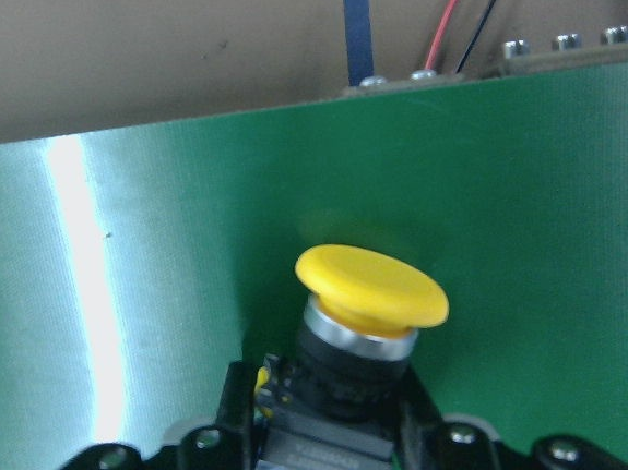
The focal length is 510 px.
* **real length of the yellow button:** 4 centimetres.
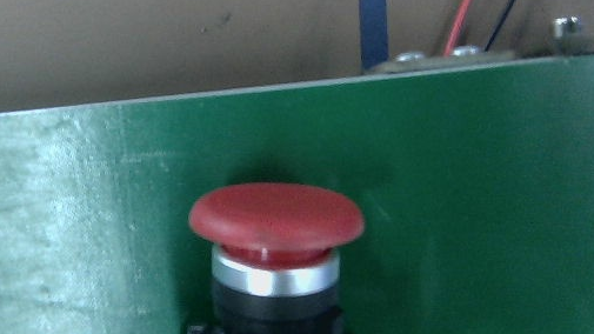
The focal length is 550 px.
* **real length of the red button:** 4 centimetres.
